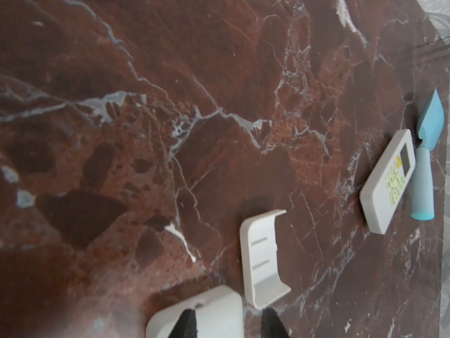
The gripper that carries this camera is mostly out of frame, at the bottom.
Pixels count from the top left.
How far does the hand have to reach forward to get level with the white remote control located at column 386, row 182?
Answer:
0.173 metres.
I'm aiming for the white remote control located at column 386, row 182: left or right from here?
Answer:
right
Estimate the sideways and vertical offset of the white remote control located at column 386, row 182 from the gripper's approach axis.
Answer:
0.175 metres right, then 0.027 metres down.
